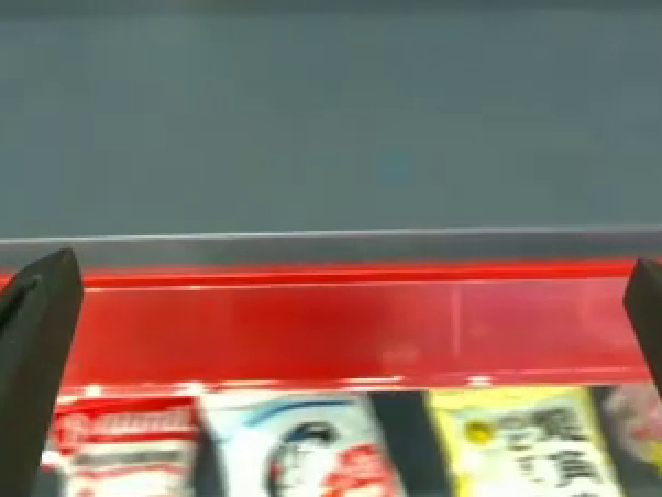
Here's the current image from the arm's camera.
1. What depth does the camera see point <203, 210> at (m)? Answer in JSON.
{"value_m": 0.184}
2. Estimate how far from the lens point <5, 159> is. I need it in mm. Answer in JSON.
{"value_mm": 196}
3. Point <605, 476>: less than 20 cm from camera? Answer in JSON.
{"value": false}
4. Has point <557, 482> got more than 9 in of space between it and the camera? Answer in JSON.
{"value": true}
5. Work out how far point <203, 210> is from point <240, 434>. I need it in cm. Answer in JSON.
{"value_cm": 29.8}
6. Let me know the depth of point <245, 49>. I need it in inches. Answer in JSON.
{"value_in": 8.9}
